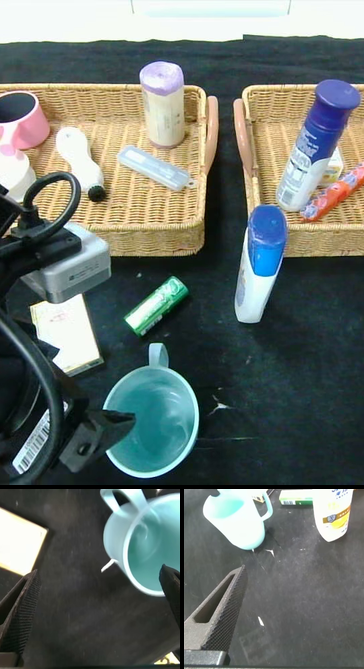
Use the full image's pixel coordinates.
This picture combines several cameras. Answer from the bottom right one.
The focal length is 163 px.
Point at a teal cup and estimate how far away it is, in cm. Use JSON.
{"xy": [237, 519], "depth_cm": 25.0}
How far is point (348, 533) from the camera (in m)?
0.30
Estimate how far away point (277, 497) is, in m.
0.38
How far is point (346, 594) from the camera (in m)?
0.26
